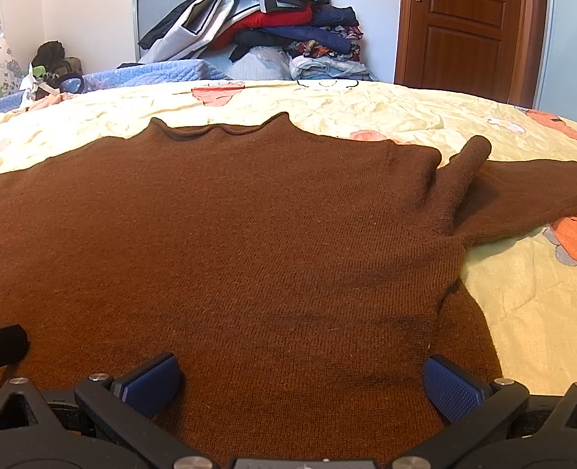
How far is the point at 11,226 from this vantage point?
234mm

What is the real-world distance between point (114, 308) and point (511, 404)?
0.168m

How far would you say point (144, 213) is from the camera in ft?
0.780

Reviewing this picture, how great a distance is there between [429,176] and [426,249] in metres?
0.090

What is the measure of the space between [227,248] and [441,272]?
0.114 metres

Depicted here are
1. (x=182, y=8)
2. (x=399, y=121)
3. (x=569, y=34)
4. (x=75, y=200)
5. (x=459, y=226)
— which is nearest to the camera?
(x=459, y=226)

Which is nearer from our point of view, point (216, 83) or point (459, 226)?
point (459, 226)

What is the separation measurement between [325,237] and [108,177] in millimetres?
201

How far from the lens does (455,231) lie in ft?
0.672

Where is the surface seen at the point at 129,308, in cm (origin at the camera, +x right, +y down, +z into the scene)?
(-7.7, 3.4, 16.4)

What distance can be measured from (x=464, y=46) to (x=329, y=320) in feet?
8.424

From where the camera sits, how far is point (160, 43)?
1.743 m

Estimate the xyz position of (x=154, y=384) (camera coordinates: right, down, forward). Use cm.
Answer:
(-4.2, 4.5, 10.2)

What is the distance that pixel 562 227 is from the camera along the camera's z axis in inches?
8.96

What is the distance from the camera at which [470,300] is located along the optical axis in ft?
0.525

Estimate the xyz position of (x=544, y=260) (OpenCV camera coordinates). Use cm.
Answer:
(16.4, 1.3, 19.7)

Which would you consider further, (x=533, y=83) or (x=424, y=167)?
(x=533, y=83)

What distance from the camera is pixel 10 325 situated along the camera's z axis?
13.3 cm

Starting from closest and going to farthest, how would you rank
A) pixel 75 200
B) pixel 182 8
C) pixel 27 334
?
pixel 27 334
pixel 75 200
pixel 182 8

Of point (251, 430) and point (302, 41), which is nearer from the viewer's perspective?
point (251, 430)

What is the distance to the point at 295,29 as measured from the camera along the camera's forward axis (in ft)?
5.782

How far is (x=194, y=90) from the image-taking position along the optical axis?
0.586m

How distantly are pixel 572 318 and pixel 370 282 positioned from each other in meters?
0.118
